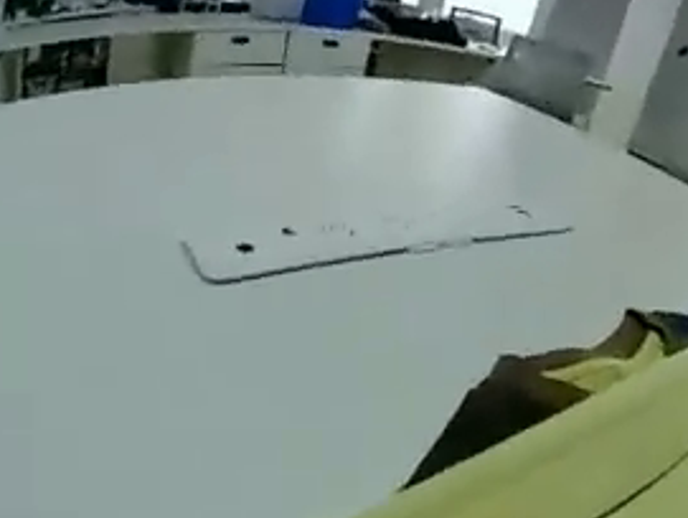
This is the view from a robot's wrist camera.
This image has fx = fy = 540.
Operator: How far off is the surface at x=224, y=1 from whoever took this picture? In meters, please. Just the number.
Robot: 5.538
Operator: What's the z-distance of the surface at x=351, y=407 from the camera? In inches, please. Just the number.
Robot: 7.9
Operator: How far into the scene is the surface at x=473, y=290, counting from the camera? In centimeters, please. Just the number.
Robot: 29.6
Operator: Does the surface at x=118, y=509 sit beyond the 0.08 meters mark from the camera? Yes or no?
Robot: Yes
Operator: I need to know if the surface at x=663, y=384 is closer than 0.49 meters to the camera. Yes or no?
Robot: Yes
